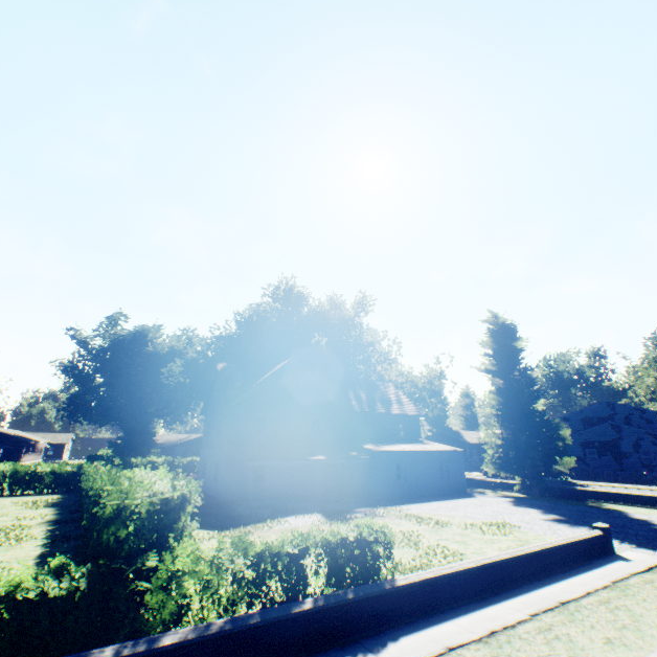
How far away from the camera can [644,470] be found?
3792 centimetres

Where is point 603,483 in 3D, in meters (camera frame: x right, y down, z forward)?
(28.43, 16.25, 34.73)

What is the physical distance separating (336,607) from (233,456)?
18230 mm

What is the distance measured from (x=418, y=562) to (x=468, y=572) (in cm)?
324

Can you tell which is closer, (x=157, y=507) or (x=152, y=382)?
(x=157, y=507)

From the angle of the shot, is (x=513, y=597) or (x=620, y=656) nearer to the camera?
(x=620, y=656)

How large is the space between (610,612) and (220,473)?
947 inches

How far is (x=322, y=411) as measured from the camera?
30334 mm

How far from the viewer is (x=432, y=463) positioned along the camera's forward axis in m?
28.6

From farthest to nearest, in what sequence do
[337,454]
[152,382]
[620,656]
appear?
1. [152,382]
2. [337,454]
3. [620,656]

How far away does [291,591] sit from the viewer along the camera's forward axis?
703cm

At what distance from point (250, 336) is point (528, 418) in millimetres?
33293

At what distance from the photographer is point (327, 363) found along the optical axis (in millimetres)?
41125

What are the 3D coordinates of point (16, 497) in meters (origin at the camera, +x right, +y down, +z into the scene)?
(-24.08, 13.12, 25.58)

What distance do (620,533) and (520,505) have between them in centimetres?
746

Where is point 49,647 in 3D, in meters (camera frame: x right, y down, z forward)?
(-4.33, 4.96, 5.14)

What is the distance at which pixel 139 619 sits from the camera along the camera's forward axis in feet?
19.0

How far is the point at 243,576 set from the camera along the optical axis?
22.0 feet

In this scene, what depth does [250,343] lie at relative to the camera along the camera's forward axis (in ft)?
140

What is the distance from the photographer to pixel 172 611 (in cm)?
596

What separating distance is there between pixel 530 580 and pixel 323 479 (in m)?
20.7

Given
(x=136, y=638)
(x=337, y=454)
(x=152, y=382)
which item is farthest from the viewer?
(x=152, y=382)

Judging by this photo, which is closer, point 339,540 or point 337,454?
point 339,540
